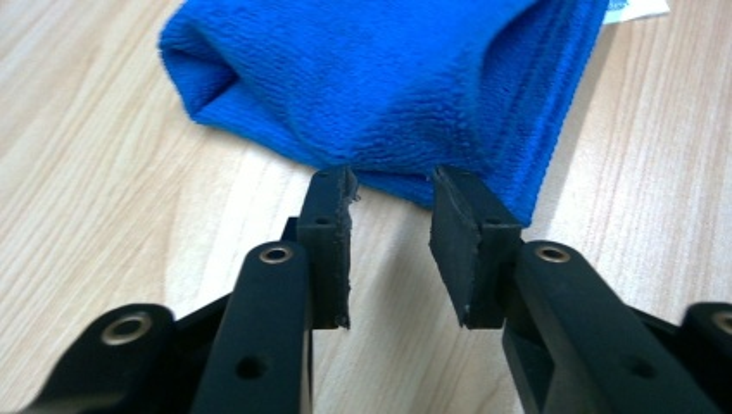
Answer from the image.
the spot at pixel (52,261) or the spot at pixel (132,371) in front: The spot at pixel (132,371).
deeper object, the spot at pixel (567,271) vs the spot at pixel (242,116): The spot at pixel (242,116).
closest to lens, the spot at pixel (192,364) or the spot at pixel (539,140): The spot at pixel (192,364).
